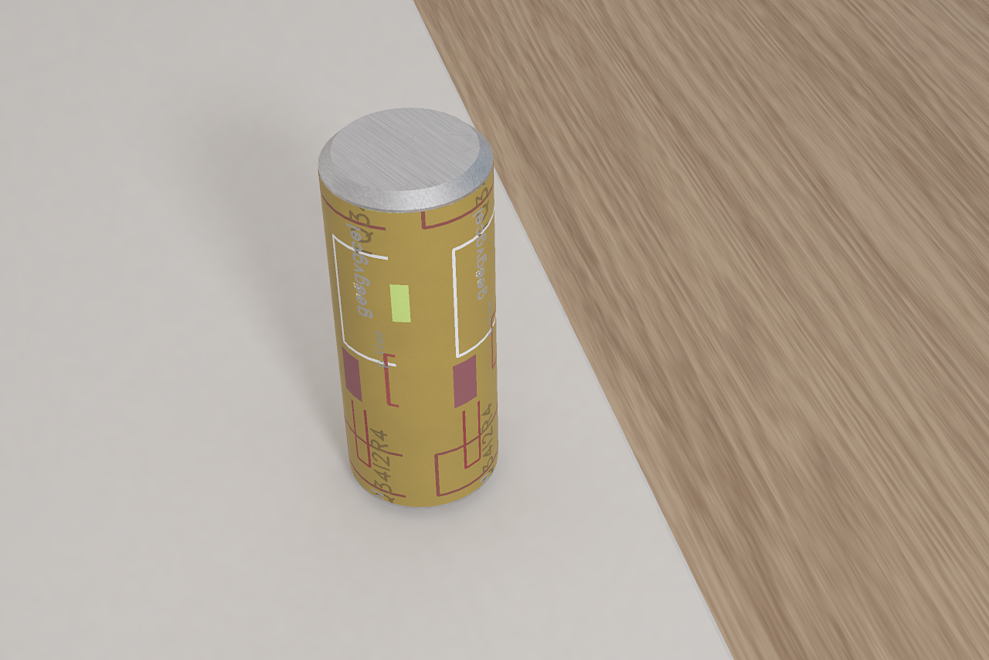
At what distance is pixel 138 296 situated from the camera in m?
0.61

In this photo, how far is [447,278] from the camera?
456 millimetres

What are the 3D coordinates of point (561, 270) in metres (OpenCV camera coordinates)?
(0.073, -0.064, 1.644)

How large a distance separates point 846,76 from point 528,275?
1.43 metres

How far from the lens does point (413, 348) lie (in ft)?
1.54

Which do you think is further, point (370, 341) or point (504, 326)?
point (504, 326)

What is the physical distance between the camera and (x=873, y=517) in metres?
1.36

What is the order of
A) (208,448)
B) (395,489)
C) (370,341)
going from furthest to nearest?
(208,448)
(395,489)
(370,341)

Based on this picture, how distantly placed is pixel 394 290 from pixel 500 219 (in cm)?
20.2

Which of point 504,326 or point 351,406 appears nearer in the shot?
point 351,406

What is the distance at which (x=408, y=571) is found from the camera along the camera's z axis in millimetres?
502

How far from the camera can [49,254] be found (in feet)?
2.09

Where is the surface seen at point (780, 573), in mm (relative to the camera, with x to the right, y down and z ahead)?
(250, 212, 1316)

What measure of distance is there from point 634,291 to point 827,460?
0.995 ft

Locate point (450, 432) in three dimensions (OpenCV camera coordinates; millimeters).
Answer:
(-14, 34, 498)

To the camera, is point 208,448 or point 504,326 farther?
point 504,326

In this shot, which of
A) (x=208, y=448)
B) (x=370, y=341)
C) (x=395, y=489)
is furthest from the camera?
(x=208, y=448)

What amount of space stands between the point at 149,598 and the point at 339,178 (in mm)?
157

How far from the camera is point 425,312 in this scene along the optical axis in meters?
0.46

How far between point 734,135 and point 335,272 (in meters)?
1.43

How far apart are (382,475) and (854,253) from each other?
4.055 feet

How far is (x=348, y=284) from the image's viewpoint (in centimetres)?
46.3

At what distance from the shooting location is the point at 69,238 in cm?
64.5
